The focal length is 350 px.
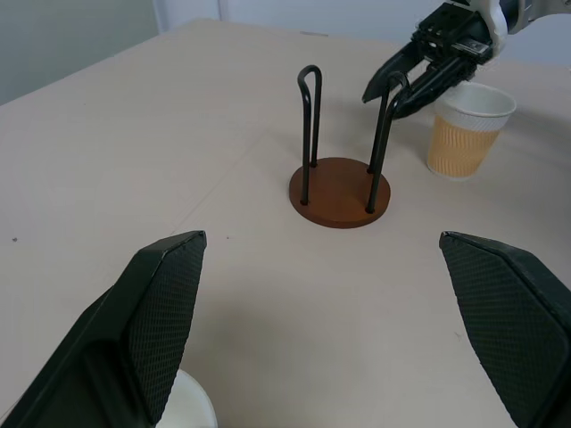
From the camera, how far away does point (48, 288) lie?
0.964ft

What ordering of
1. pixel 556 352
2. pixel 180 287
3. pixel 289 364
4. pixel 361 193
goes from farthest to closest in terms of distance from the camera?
1. pixel 361 193
2. pixel 289 364
3. pixel 180 287
4. pixel 556 352

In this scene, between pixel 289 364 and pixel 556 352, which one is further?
pixel 289 364

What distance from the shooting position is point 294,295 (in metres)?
0.279

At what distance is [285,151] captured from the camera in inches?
16.52

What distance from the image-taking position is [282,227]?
333 millimetres

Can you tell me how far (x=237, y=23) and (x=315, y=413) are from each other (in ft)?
2.810

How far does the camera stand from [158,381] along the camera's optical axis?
7.1cm

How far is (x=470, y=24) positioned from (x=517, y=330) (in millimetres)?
311

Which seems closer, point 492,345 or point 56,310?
point 492,345

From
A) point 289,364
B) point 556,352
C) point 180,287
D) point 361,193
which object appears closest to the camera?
point 556,352

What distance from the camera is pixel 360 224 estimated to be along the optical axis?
1.085ft

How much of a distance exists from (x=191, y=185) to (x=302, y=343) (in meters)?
0.214

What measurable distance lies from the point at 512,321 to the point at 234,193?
319 mm

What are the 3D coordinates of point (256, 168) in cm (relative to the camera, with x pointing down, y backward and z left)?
(-5.3, -39.8, 3.3)

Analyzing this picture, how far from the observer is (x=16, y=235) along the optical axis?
13.32 inches

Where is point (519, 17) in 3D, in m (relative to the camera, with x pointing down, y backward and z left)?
(-0.173, -0.302, -0.203)

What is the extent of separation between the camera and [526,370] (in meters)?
0.067

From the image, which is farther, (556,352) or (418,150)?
(418,150)

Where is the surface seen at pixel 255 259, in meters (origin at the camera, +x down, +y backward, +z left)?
(0.038, -0.306, 0.026)

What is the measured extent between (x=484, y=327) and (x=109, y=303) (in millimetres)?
82

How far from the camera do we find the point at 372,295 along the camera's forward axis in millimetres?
278

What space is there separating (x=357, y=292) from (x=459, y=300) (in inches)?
7.49
